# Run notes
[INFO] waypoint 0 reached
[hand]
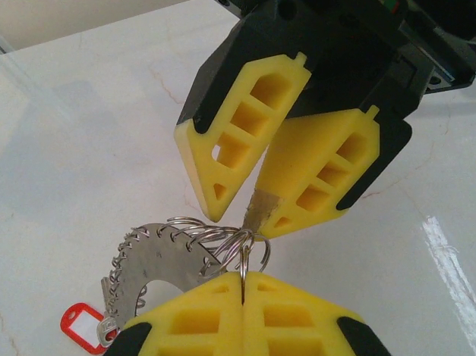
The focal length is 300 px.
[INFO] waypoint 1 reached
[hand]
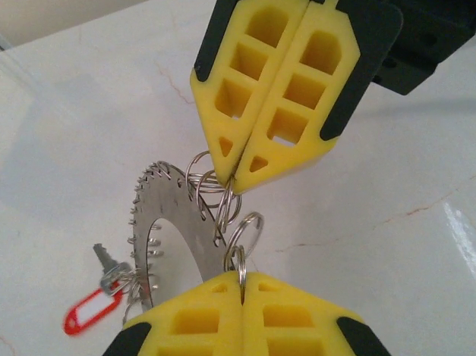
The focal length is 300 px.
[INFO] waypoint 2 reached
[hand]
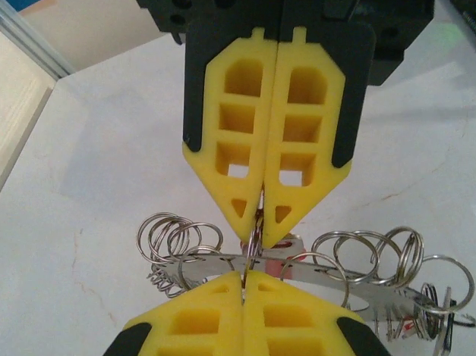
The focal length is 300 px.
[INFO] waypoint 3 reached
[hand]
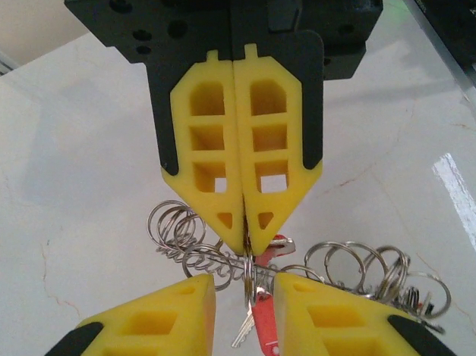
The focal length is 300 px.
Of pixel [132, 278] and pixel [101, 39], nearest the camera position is pixel [101, 39].
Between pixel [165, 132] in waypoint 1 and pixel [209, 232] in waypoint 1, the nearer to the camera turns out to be pixel [209, 232] in waypoint 1.
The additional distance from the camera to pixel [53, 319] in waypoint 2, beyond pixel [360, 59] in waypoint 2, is 9.5 inches.
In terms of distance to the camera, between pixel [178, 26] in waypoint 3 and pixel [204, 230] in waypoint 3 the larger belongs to pixel [204, 230] in waypoint 3.
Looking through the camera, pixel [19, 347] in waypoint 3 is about 12.6 inches away.
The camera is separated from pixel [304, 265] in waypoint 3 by 9.7 inches.
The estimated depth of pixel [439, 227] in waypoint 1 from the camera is 7.2 inches.
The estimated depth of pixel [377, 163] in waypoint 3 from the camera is 10.3 inches.
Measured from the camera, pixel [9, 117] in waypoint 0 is 16.8 inches away.
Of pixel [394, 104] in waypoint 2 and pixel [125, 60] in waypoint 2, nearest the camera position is pixel [394, 104] in waypoint 2.
